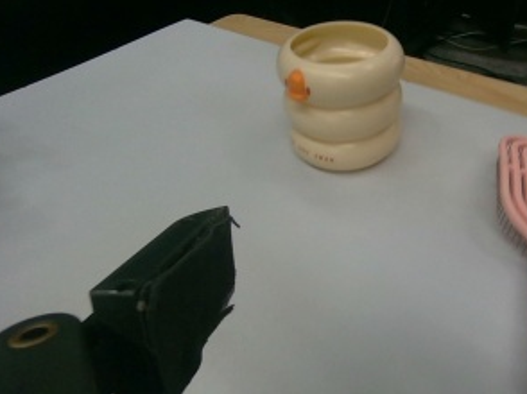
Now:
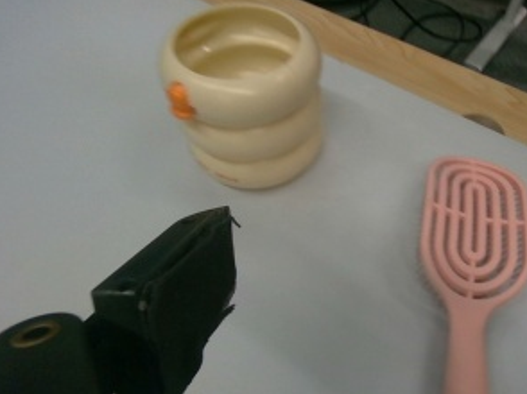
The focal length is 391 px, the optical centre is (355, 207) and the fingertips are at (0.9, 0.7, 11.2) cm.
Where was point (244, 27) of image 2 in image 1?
[341, 42]
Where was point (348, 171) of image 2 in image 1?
[424, 158]
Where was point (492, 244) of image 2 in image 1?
out of view
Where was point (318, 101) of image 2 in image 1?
[398, 94]
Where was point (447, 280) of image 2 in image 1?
out of view
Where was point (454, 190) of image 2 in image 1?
[525, 157]
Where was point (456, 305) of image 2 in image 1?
out of view
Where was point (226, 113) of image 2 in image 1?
[329, 92]
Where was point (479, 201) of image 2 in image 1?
out of view
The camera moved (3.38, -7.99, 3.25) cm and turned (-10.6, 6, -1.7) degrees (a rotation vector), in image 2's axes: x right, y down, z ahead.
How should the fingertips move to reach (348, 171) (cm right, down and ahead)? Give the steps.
Match in image 1: (424, 158)
Lens distortion: small
Without the rotation = (424, 158) rotated by (10.6, -6, 1.7) degrees = (387, 85)
Disparity in y = 85 - 171 = -86 px
Pixels from centre = 85 - 207 = -122 px
Depth = (focal length · move down - pixels from centre · move ahead) / disparity = (391 · (-7.99) - (-122) · 3.25) / (-86) = (-3124.09 - (-396.5)) / (-86) = -2727.59 / (-86) = 31.7 cm
Right of the camera = (x - centre x) · depth / focal length = (348 - 355) · 31.7 / 391 = -0.6 cm
Down from the camera = (y - centre y) · depth / focal length = (171 - 207) · 31.7 / 391 = -2.9 cm
Offset = (right, down, depth) - fingertips = (-0.6, -2.9, 31.7) - (0.9, 0.7, 11.2) = (-1.5, -3.6, 20.5) cm
Between the fingers? no
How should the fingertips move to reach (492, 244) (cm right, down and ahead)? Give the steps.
Match in image 1: out of view, so can't triangulate
Depth by eye ≈ 25.2 cm
Right of the camera = (x - centre x) · depth / focal length = (492 - 355) · 25.2 / 391 = 8.8 cm
Down from the camera = (y - centre y) · depth / focal length = (244 - 207) · 25.2 / 391 = 2.4 cm
Offset = (right, down, depth) - fingertips = (8.8, 2.4, 25.2) - (0.9, 0.7, 11.2) = (7.9, 1.7, 14.0) cm
Between the fingers? no
